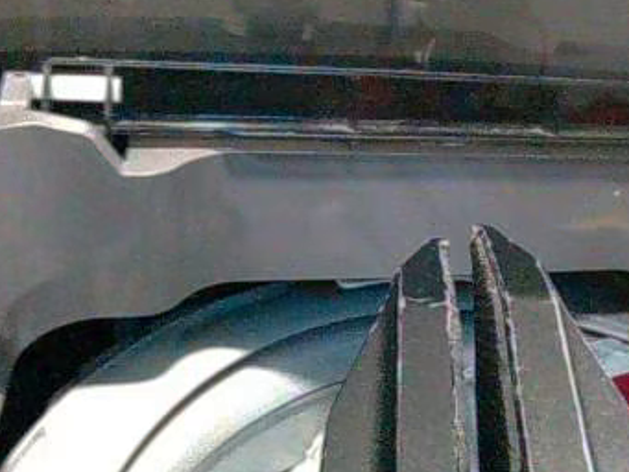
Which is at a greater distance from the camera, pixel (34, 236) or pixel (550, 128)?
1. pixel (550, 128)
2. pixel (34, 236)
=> 1
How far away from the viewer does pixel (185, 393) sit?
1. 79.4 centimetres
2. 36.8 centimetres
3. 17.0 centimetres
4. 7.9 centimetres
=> 2
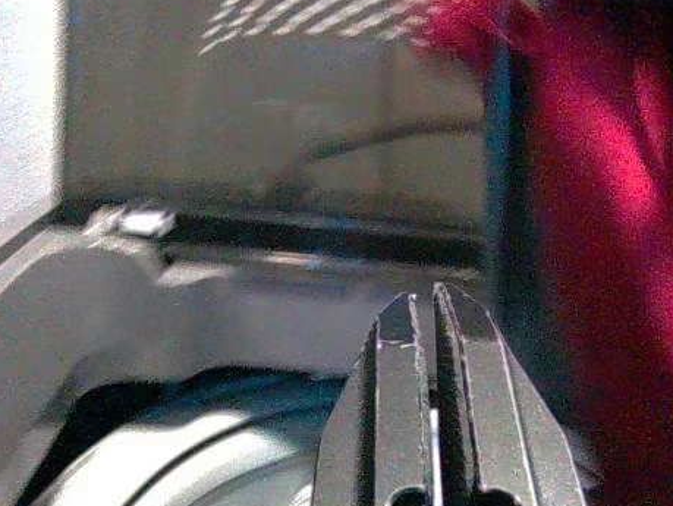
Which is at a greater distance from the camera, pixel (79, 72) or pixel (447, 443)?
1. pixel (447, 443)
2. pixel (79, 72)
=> 2
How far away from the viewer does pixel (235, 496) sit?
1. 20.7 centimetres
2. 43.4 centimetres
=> 2
